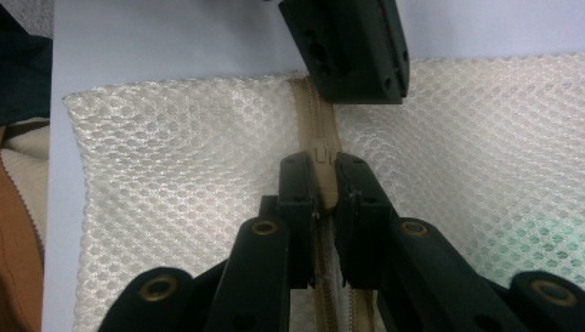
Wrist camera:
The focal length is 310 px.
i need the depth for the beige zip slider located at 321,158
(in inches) 3.7 in
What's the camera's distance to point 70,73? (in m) 0.118 m
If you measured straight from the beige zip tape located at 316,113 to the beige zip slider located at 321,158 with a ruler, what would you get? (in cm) 1.4 cm
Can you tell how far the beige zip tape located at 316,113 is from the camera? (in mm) 98 mm
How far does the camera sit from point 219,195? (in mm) 109 mm
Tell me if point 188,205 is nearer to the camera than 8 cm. no
